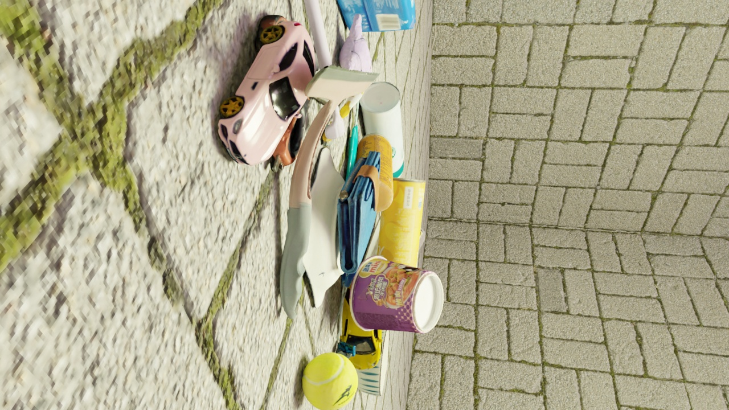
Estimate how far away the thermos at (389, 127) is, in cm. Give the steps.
Opposite edges: (388, 82), (394, 177)
Actual size across the view ≈ 17.0 cm
Apparent size = √((394 − 388)² + (177 − 82)²) = 95 px
Focal length ≈ 520 px
Depth = focal length × actual size / apparent size = 520 × 17.0 / 95 = 93.1 cm
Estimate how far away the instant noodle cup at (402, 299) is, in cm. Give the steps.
Opposite edges: (350, 294), (443, 294)
Actual size across the view ≈ 13.1 cm
Apparent size = 443 − 350 = 93 px
Depth = focal length × actual size / apparent size = 520 × 13.1 / 93 = 73.2 cm
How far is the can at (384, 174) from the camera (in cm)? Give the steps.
Opposite edges: (373, 134), (377, 211)
Actual size across the view ≈ 12.0 cm
Apparent size = √((377 − 373)² + (211 − 134)²) = 77 px
Depth = focal length × actual size / apparent size = 520 × 12.0 / 77 = 81.0 cm
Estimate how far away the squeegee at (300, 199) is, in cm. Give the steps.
Opposite edges: (365, 71), (284, 310)
Actual size across the view ≈ 23.6 cm
Apparent size = √((365 − 284)² + (310 − 71)²) = 252 px
Depth = focal length × actual size / apparent size = 520 × 23.6 / 252 = 48.7 cm
